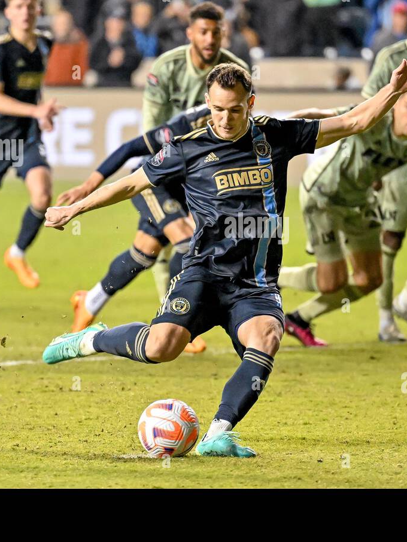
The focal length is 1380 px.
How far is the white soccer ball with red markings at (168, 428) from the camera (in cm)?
659.4
